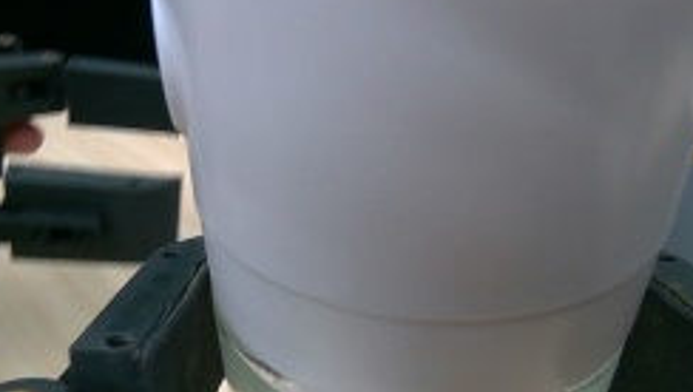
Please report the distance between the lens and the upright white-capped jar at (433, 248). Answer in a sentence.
The upright white-capped jar at (433, 248) has a depth from the camera of 0.045 m.
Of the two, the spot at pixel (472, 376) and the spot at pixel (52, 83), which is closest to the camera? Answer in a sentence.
Between the spot at pixel (472, 376) and the spot at pixel (52, 83), the lens is nearest to the spot at pixel (472, 376).
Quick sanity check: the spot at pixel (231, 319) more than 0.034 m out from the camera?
yes
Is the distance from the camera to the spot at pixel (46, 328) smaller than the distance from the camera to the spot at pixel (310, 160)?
no
